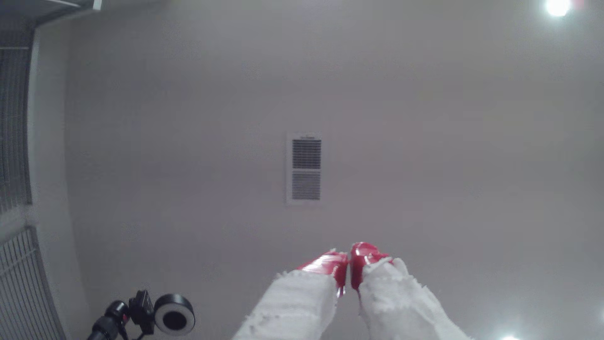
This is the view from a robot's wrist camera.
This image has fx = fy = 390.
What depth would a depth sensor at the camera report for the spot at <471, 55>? 1.34 metres
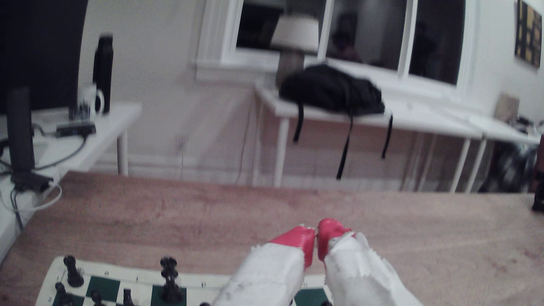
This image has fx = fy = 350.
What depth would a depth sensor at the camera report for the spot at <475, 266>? 0.43 metres
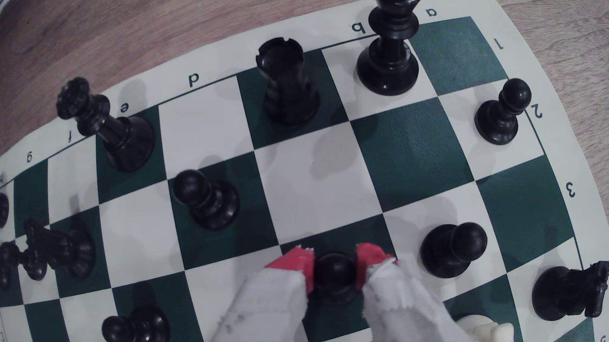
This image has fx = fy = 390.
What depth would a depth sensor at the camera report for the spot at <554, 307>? 0.11 metres
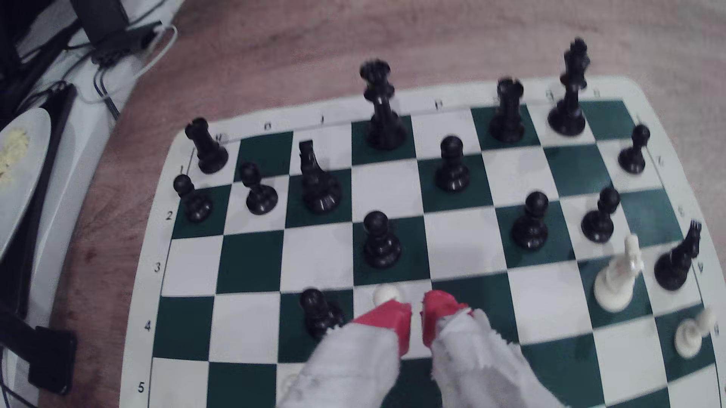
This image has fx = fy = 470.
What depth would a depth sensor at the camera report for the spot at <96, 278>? 0.25 metres
